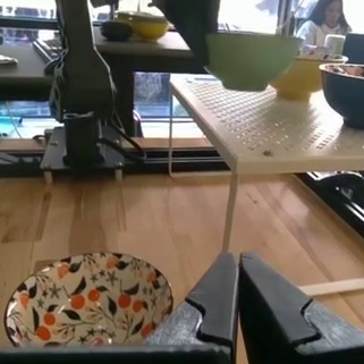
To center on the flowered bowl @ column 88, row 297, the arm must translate left.
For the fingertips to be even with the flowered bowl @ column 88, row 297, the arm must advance 17.8 centimetres.
